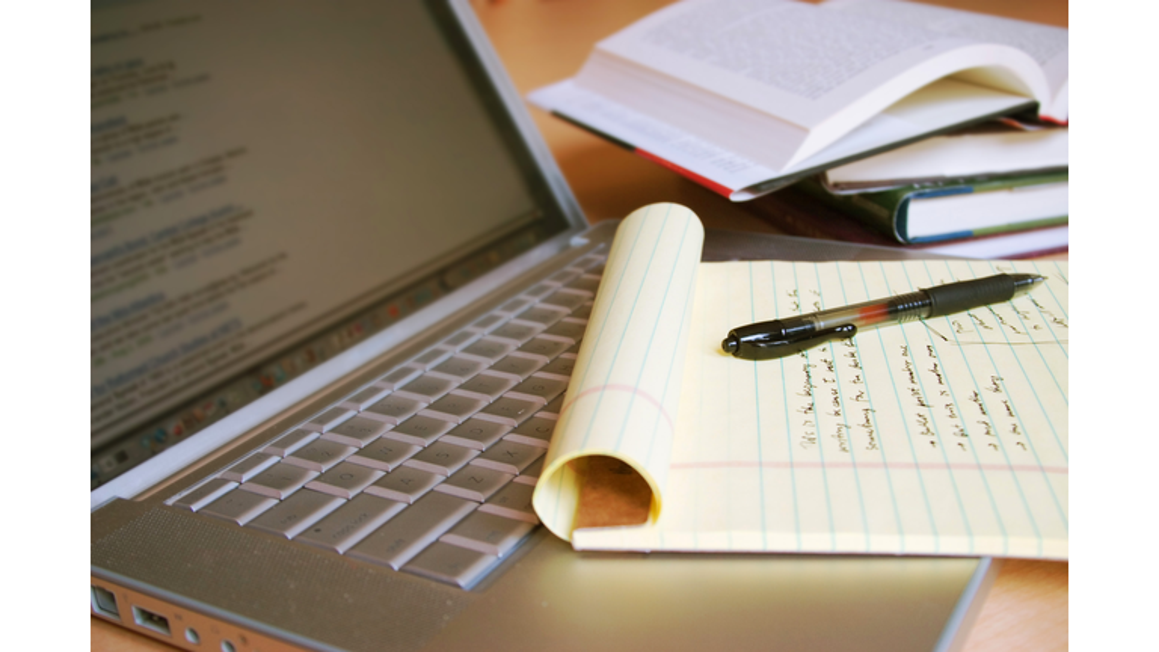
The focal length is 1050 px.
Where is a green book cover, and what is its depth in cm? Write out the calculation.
Location: (907, 195)
Edges: (802, 189), (1064, 210)
Size in pixels = sqrt((1064 - 802)^2 + (210 - 189)^2) = 263 px
Real size ≈ 15.0 cm
Depth = focal length * real size / size in pixels = 1050 * 15.0 / 263 = 59.9 cm
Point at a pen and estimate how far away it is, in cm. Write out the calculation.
Location: (871, 316)
Edges: (723, 346), (1043, 276)
Size in pixels = sqrt((1043 - 723)^2 + (346 - 276)^2) = 328 px
Real size ≈ 14.6 cm
Depth = focal length * real size / size in pixels = 1050 * 14.6 / 328 = 46.7 cm
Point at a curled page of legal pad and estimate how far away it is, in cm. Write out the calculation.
Location: (627, 364)
Edges: (569, 539), (675, 204)
Size in pixels = sqrt((675 - 569)^2 + (539 - 204)^2) = 351 px
Real size ≈ 13.8 cm
Depth = focal length * real size / size in pixels = 1050 * 13.8 / 351 = 41.3 cm
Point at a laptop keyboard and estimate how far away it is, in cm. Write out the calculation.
Location: (426, 447)
Edges: (239, 525), (604, 260)
Size in pixels = sqrt((604 - 239)^2 + (525 - 260)^2) = 451 px
Real size ≈ 18.6 cm
Depth = focal length * real size / size in pixels = 1050 * 18.6 / 451 = 43.3 cm
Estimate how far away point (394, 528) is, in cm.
38.9
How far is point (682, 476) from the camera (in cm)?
38.7
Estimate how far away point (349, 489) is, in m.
0.413
